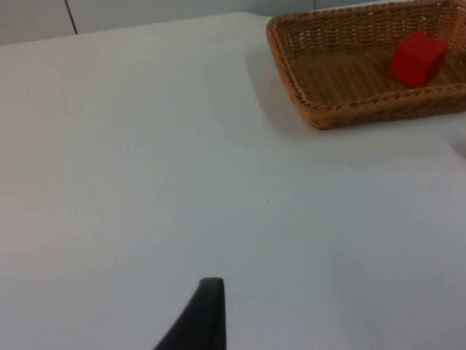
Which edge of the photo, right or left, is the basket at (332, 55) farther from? Left.
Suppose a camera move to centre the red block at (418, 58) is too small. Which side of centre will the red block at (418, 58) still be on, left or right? Right.
